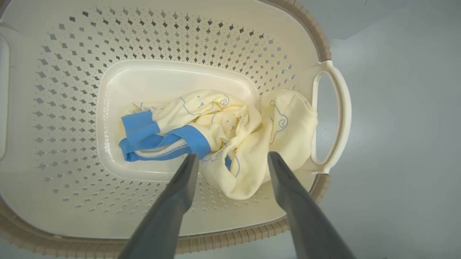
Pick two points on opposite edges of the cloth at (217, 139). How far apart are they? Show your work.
True span ≈ 11.2 cm
Opposite edges: (217, 91), (218, 188)
Span in pixels = sqrt((218 - 217)^2 + (188 - 91)^2) = 97 px
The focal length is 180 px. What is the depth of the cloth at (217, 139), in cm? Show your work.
Depth = focal length * true span / span in pixels = 180 * 11.2 / 97 = 20.8 cm
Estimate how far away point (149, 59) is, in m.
0.190
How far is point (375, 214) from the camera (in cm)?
34.2
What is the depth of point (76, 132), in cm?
17.2
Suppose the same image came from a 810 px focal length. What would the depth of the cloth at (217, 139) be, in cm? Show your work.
Depth = focal length * true span / span in pixels = 810 * 11.2 / 97 = 93.5 cm
